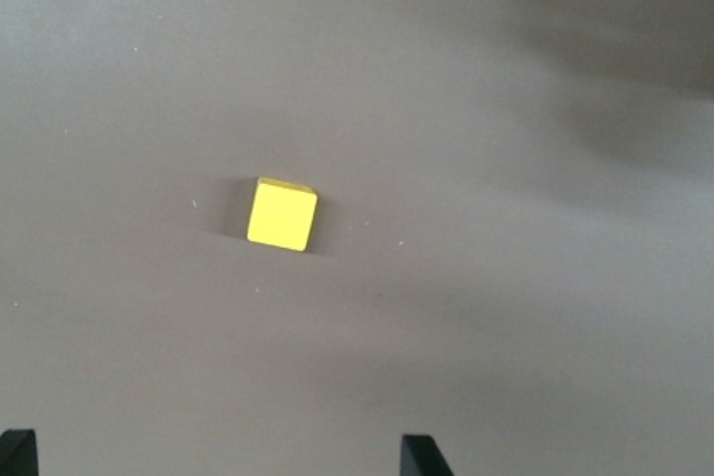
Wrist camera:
Operator: What direction, left or right, puts the gripper in line with the yellow block?
Robot: From what I can see, right.
Operator: Along the approach axis, how far is the yellow block ahead of the jaws? In cm, please.
Robot: It's 35.7 cm.
Operator: In the gripper frame, how far must I translate up or down so I'm aligned with the yellow block? In cm, please.
Robot: Offset is 3.3 cm up.
